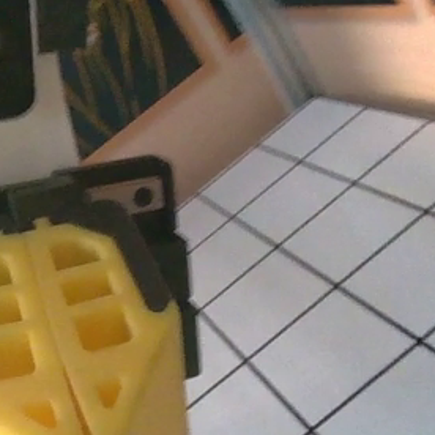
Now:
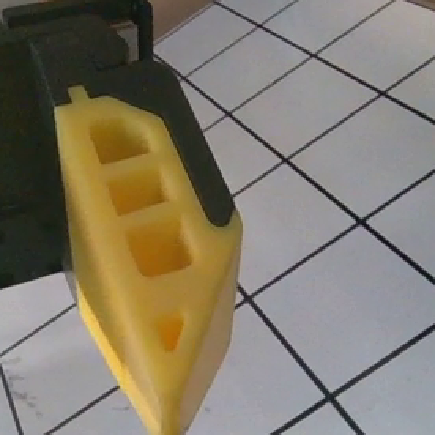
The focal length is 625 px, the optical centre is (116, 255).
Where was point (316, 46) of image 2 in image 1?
[355, 174]
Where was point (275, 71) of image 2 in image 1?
[318, 202]
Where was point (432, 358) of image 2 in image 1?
out of view
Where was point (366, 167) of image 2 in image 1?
[419, 285]
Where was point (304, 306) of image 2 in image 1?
[371, 433]
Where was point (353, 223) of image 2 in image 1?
[412, 342]
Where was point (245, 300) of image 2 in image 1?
[308, 431]
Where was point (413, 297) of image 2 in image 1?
out of view
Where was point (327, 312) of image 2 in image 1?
out of view
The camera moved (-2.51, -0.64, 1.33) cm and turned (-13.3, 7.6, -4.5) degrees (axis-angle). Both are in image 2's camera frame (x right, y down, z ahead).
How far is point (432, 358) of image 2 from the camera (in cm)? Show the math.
Same point in image 1: out of view, so can't triangulate
Depth by eye ≈ 37.2 cm
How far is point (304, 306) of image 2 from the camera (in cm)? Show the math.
Same point in image 1: (371, 433)
Lens distortion: small
Without the rotation = (371, 433) rotated by (13.3, -7.6, 4.5) degrees = (263, 294)
Disparity in x = 263 − 304 = -41 px
Pixels from centre = 263 − 116 = 147 px
Depth = (focal length × move right − pixels from centre × move ahead) / disparity = (625 × (-2.51) − 147 × 1.33) / (-41) = (-1568.75 − 195.51) / (-41) = -1764.26 / (-41) = 43.0 cm
